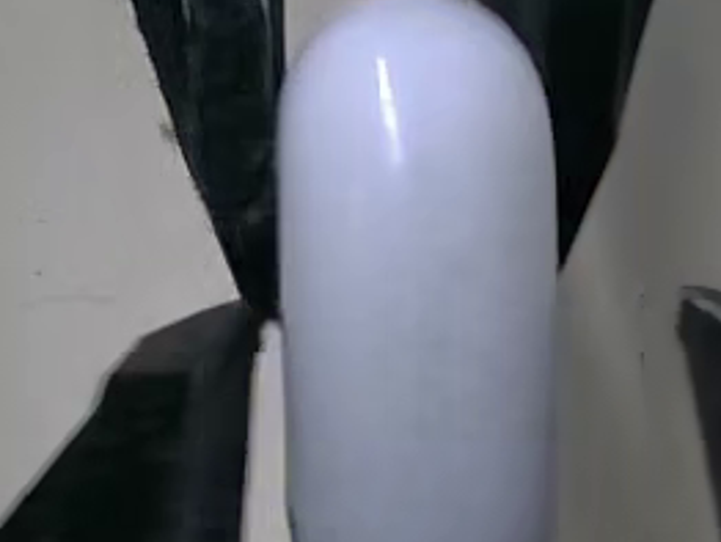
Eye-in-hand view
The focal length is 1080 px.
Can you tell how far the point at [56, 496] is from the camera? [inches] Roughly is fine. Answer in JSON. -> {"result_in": 3}
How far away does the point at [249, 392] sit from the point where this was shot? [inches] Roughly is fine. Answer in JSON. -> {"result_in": 3}
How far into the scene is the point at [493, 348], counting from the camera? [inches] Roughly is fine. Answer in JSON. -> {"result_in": 3}
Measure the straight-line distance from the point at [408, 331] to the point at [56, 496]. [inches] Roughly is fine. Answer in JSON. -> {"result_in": 1}
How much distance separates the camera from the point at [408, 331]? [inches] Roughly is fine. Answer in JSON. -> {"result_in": 3}
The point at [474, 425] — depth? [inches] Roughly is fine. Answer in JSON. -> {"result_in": 3}
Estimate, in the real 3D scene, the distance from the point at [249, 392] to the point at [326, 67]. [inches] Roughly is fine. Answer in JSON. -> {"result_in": 1}
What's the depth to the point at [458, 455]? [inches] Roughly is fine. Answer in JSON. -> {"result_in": 3}
